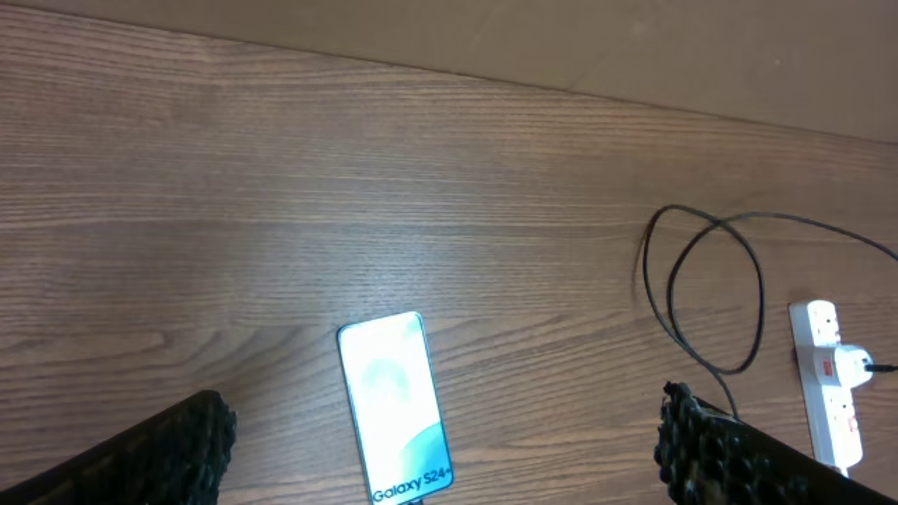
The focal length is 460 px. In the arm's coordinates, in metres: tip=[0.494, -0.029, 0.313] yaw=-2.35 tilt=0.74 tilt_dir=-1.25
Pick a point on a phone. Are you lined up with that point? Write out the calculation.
Phone: at (385, 357)
Spot straight below the gripper: (305, 356)
Offset right in the picture ≈ 0.066 m
Offset up in the picture ≈ 0.000 m
Picture right, in the arm's axes = (cos(yaw), sin(yaw)) = (cos(-2.35), sin(-2.35)) = (-0.703, -0.711)
Picture up, in the arm's axes = (-sin(yaw), cos(yaw)) = (0.711, -0.703)
Move = offset right * picture right + offset up * picture up = 0.066 * (-0.703, -0.711) + 0.000 * (0.711, -0.703) = (-0.046, -0.047) m
Goal = tip + move = (0.494, -0.029) + (-0.046, -0.047) = (0.448, -0.076) m
Distance to move = sqrt((-0.046)^2 + (-0.047)^2) = 0.066 m
Lined up (within 0.02 m)? 0.066 >= 0.02, so no
